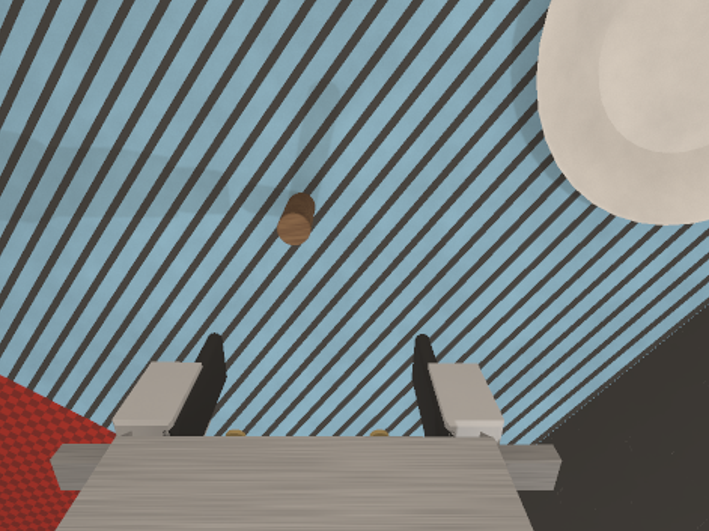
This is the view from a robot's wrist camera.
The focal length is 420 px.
range to the surface at column 617, row 396 - 29 inches.
the plate at column 642, row 94 depth - 11 inches.
the cylinder at column 297, row 220 depth value - 10 inches.
